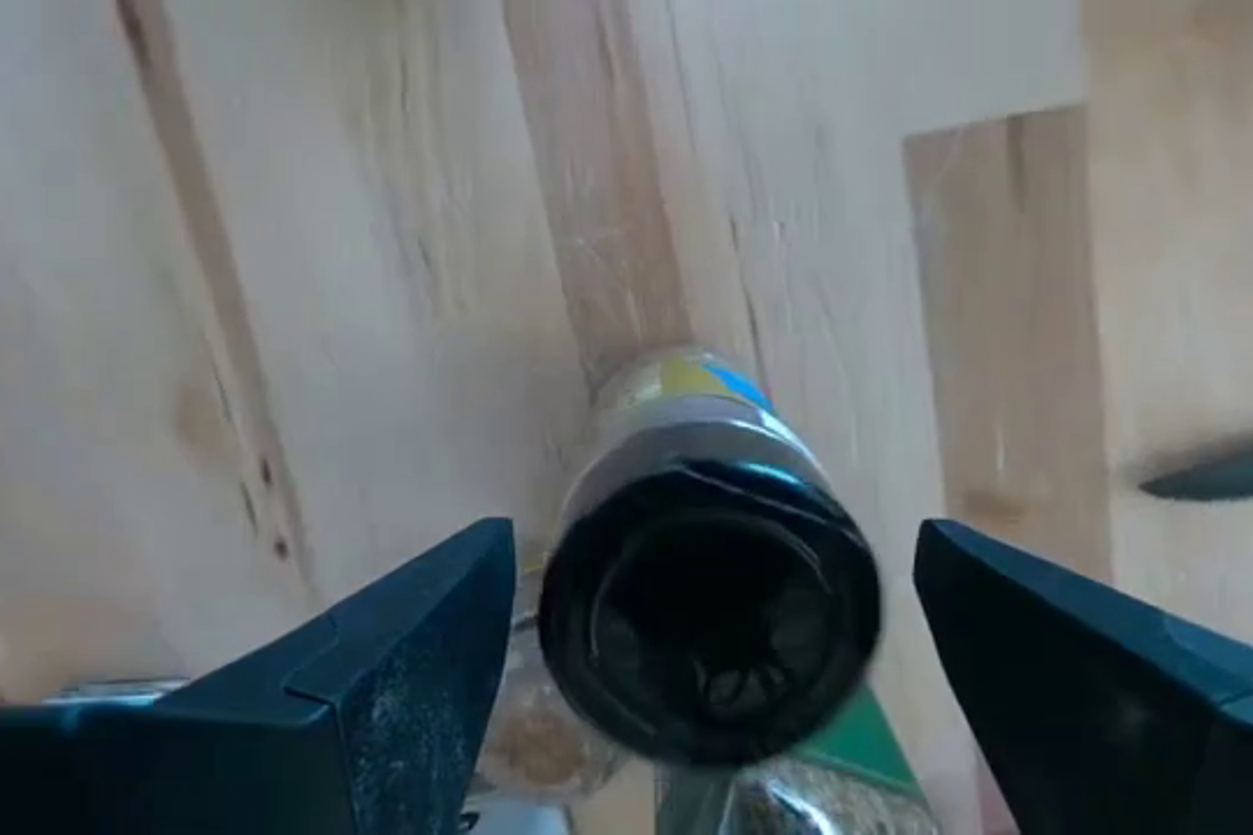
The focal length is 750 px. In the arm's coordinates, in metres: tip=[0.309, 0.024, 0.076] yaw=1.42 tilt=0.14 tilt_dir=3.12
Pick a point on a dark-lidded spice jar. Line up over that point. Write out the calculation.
Dark-lidded spice jar: pixel (706, 608)
Going straight down, the gripper lands at: (722, 547)
Error right in the image ≈ -0.003 m
Error up in the image ≈ 0.002 m
Image right, in the arm's axes = (cos(yaw), sin(yaw)) = (cos(1.42), sin(1.42)) = (0.150, 0.989)
Image up, in the arm's axes = (-sin(yaw), cos(yaw)) = (-0.989, 0.150)
Move = error right × image right + error up × image up = -0.003 × (0.150, 0.989) + 0.002 × (-0.989, 0.150) = (-0.002, -0.003) m
New position = tip + move = (0.309, 0.024) + (-0.002, -0.003) = (0.307, 0.021) m
Length of the move = √((-0.002)² + (-0.003)²) = 0.004 m
Lined up already (within 0.02 m)? 0.004 < 0.02, so yes
